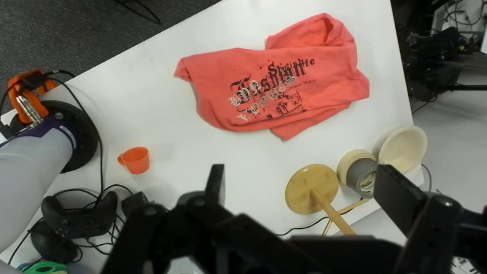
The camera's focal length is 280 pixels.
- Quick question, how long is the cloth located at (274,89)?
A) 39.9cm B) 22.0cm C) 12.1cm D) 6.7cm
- A) 39.9cm
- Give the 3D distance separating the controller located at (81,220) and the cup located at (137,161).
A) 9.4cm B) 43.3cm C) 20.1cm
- C) 20.1cm
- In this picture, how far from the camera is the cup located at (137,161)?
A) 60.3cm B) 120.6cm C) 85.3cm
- A) 60.3cm
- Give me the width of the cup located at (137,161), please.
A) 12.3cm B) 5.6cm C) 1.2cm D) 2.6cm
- B) 5.6cm
